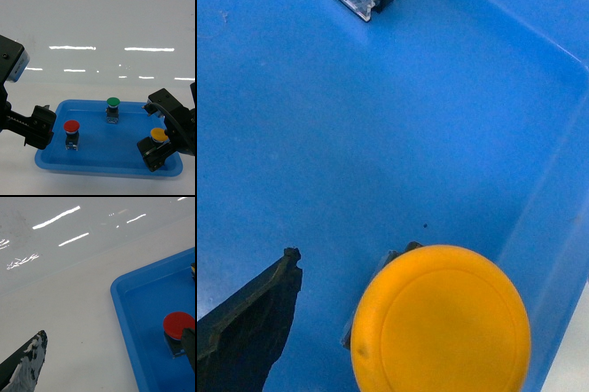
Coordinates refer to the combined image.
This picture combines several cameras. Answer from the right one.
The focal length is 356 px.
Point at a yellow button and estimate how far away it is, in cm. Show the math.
Position in the image: (441, 320)
Opposite edges: (353, 318), (528, 318)
Span in pixels = 528 - 353 = 175 px
Real span ≈ 3.7 cm
Depth = focal length × real span / span in pixels = 356 × 3.7 / 175 = 7.5 cm
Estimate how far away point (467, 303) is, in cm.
7.2
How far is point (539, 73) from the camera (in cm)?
18.4
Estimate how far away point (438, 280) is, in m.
0.072
